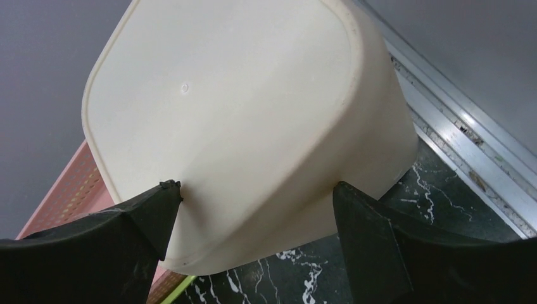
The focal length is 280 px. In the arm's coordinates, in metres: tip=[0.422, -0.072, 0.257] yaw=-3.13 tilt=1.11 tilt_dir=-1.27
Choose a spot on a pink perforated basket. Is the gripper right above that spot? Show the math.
Pink perforated basket: pixel (77, 196)
Going straight down, the gripper lands at: (254, 187)
Error right in the picture ≈ -0.417 m
Error up in the picture ≈ -0.003 m
Picture right, in the arm's axes = (cos(yaw), sin(yaw)) = (cos(-3.13), sin(-3.13)) = (-1.000, -0.012)
Picture up, in the arm's axes = (-sin(yaw), cos(yaw)) = (0.012, -1.000)
Move = error right × picture right + error up × picture up = -0.417 × (-1.000, -0.012) + (-0.003) × (0.012, -1.000) = (0.417, 0.008) m
New position = tip + move = (0.422, -0.072) + (0.417, 0.008) = (0.839, -0.064) m
Length of the move = √(0.417² + 0.008²) = 0.417 m
Lined up (within 0.02 m)? 0.417 ≥ 0.02, so no
